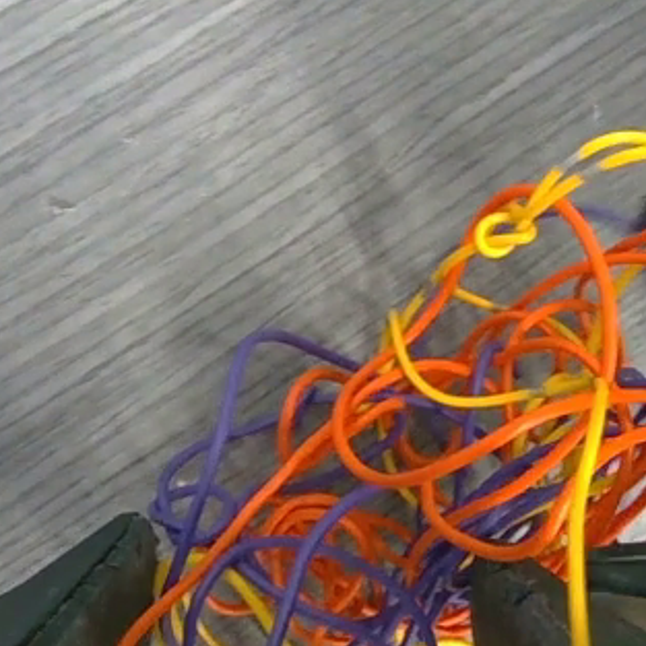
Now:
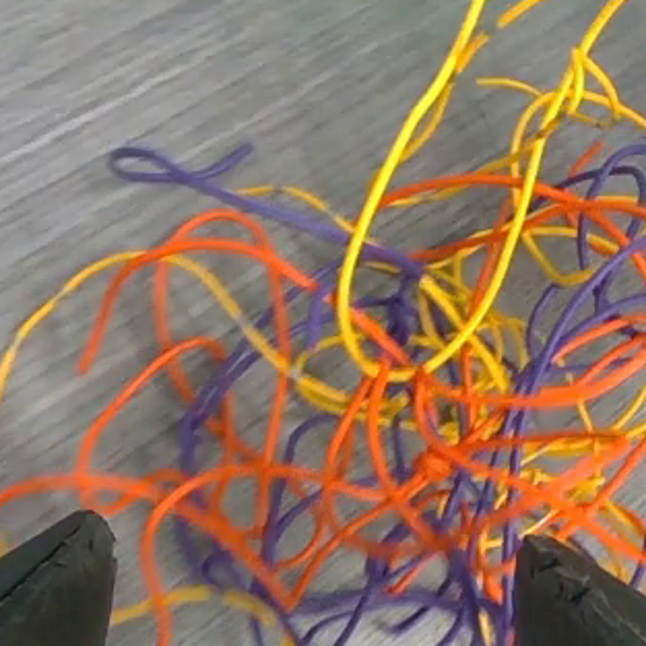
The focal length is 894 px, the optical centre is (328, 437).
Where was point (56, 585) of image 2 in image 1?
on the gripper
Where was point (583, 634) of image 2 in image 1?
on the gripper
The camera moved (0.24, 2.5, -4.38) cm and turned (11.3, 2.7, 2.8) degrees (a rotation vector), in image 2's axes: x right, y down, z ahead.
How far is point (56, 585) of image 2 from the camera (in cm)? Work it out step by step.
Match in image 1: it moves with the camera, so can't triangulate
Estimated depth ≈ 11.6 cm
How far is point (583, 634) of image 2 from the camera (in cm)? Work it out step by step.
Match in image 1: it moves with the camera, so can't triangulate
Estimated depth ≈ 10.7 cm
